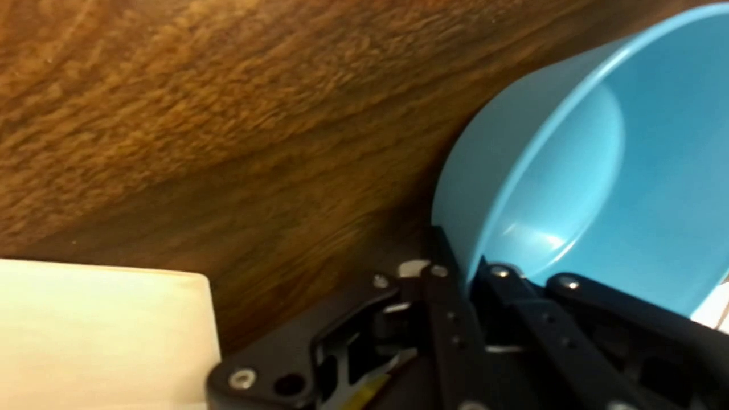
[INFO] blue bowl pixel: (x=672, y=171)
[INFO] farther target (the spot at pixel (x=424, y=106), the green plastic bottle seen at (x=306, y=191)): not in frame
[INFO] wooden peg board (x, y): no wooden peg board visible
[INFO] distance the spot at pixel (x=17, y=124) to the spot at pixel (x=15, y=288): 49 millimetres
